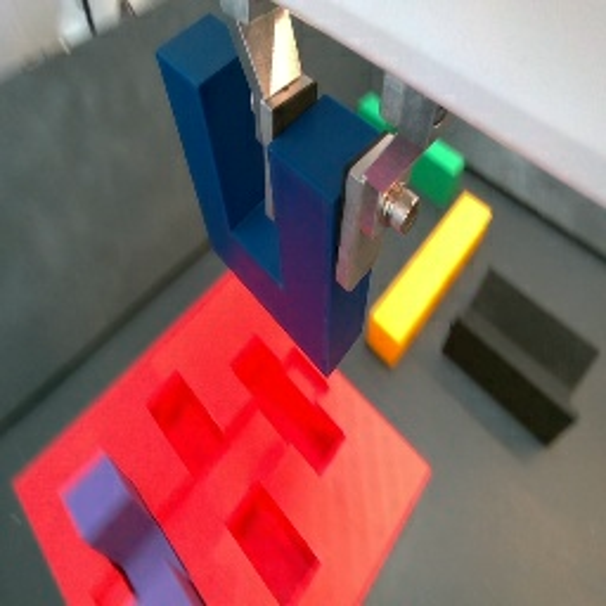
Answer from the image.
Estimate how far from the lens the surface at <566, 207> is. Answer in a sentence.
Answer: Seen from the camera, the surface at <566, 207> lies at a depth of 47.9 cm.
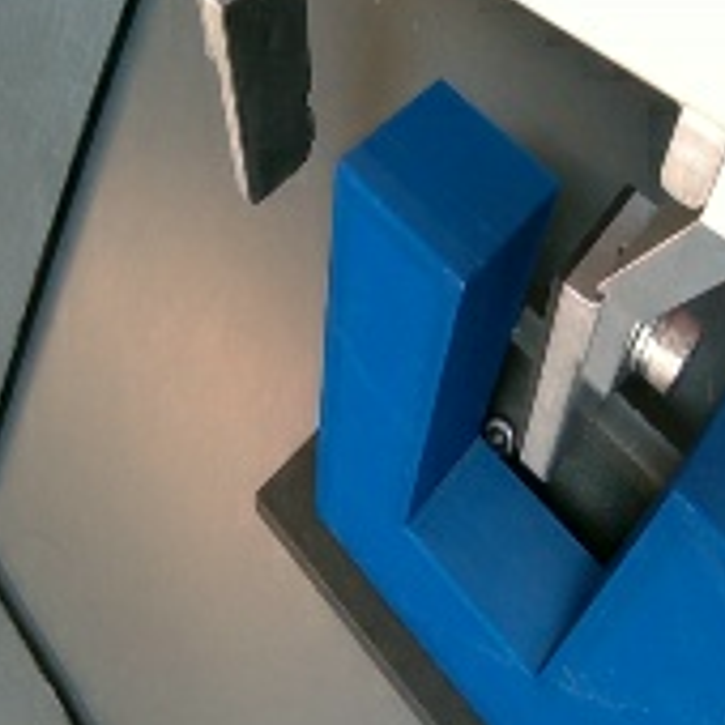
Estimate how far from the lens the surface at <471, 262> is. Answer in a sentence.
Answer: Seen from the camera, the surface at <471, 262> lies at a depth of 11.2 cm.
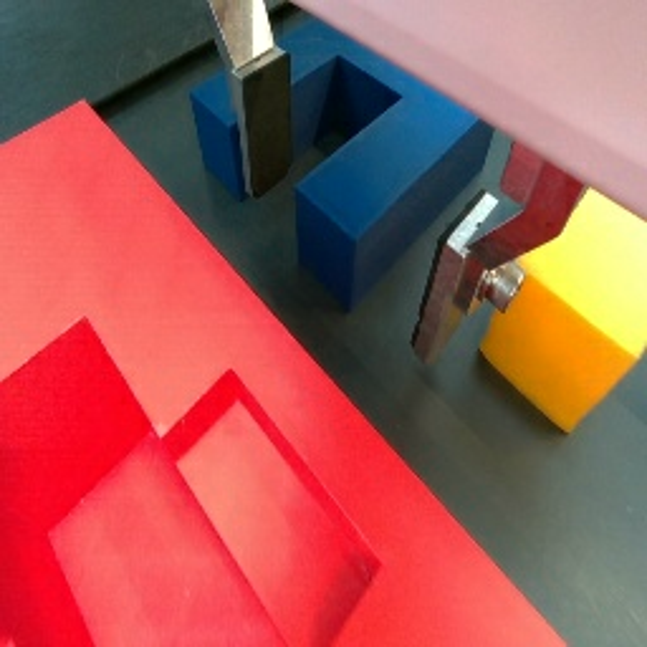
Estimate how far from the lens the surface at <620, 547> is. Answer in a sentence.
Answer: Seen from the camera, the surface at <620, 547> lies at a depth of 11.7 cm.
